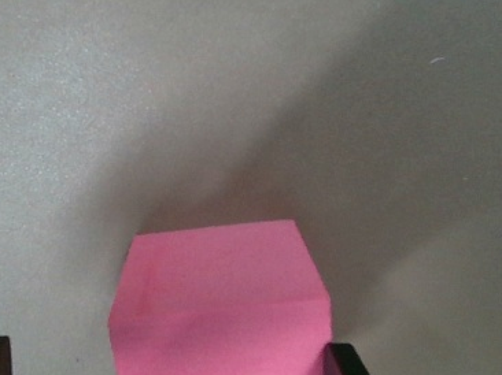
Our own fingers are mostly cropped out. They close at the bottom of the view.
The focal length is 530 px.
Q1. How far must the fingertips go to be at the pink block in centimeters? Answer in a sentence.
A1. The separation between the fingertips and the pink block measures 3.6 centimeters.

